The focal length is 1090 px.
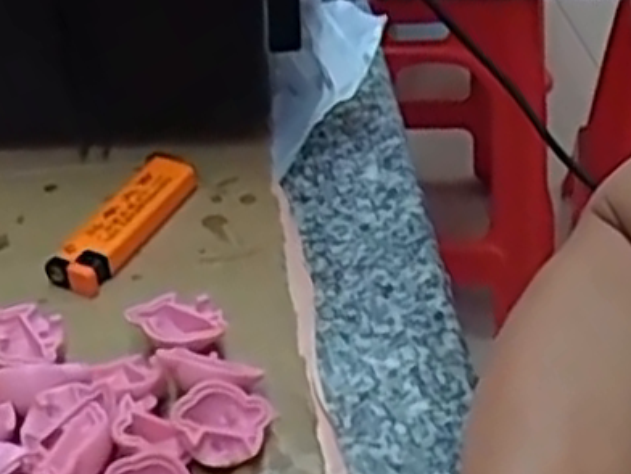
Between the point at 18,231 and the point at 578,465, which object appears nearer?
the point at 578,465

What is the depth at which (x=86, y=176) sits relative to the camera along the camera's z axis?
0.51 meters

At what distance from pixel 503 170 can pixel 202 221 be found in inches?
42.47

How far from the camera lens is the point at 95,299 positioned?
43.8cm

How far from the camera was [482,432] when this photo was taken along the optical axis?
33.5 cm

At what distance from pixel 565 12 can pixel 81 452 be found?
56.16 inches

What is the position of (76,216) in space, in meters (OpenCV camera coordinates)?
(-0.106, -0.009, 0.488)

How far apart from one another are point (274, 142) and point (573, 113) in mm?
1270

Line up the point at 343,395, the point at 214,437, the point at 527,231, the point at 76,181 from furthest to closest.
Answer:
the point at 527,231
the point at 76,181
the point at 343,395
the point at 214,437

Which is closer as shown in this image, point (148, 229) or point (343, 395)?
point (343, 395)

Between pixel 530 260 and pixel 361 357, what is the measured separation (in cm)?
114.1

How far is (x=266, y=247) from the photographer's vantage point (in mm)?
462

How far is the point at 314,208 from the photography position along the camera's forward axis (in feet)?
1.61

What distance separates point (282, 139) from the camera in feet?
1.72

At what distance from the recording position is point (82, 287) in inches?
17.18

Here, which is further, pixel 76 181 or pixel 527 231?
pixel 527 231

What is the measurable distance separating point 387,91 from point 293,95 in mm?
50

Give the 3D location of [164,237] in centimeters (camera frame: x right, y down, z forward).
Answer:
(-6.4, 0.0, 46.2)

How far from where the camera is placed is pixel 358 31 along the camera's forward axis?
545 mm

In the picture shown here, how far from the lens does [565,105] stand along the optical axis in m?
1.71

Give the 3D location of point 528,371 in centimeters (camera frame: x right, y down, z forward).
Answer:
(6.8, 4.3, 34.4)

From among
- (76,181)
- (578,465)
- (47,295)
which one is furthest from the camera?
(76,181)

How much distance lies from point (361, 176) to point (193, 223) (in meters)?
0.09
